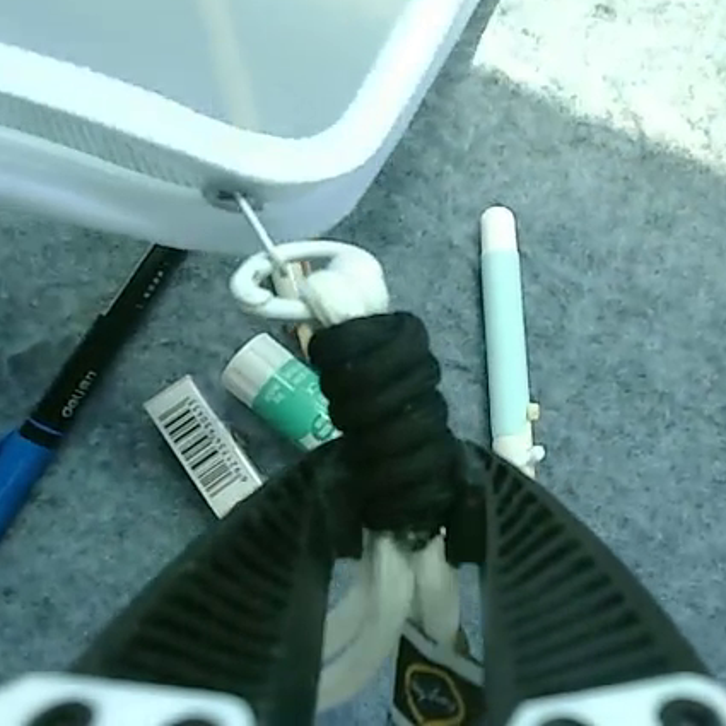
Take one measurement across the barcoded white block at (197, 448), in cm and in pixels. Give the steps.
Physical span ≈ 1.6 cm
Endpoints: (179, 462), (227, 429)
Apparent span = √((227 - 179)² + (462 - 429)²) = 58 px
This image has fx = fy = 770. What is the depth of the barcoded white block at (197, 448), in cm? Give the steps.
Distance = focal length · physical span / apparent span = 770 · 1.6 / 58 = 21.2 cm
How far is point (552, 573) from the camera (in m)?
0.096
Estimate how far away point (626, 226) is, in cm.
25.2
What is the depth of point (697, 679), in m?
0.078
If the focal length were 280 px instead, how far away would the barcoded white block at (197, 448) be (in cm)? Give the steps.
Distance = focal length · physical span / apparent span = 280 · 1.6 / 58 = 7.7 cm
